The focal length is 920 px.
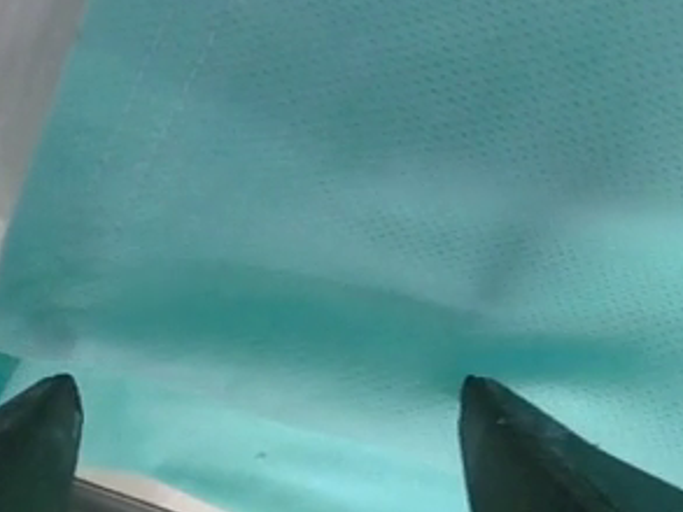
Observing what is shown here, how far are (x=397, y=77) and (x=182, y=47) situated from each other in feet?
0.10

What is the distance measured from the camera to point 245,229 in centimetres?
14.5

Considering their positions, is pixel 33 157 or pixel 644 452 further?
pixel 644 452

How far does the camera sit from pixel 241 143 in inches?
5.26

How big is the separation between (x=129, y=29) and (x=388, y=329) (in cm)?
6.9

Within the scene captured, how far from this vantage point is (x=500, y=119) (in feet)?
0.43

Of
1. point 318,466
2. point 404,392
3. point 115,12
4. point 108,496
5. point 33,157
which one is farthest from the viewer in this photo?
point 108,496

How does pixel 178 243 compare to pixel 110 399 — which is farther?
pixel 110 399

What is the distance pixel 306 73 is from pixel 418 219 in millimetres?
31

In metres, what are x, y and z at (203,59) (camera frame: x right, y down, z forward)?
(-0.019, -0.027, 0.124)

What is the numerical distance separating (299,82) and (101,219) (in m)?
0.04

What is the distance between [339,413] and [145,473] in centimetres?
6.5

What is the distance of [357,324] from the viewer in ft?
0.52

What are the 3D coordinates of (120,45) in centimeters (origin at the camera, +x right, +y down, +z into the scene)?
(-3.0, -2.9, 12.4)

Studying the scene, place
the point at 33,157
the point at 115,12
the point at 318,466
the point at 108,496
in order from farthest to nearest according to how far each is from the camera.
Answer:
the point at 108,496 > the point at 318,466 > the point at 33,157 > the point at 115,12

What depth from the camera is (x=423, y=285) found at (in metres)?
0.15

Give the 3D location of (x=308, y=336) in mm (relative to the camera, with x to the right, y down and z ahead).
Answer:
(-6, 14, 163)

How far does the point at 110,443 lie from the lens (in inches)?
8.09

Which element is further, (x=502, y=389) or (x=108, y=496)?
(x=108, y=496)

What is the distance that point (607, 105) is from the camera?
0.13m

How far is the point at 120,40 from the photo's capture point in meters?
0.12

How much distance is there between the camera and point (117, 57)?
12.5cm
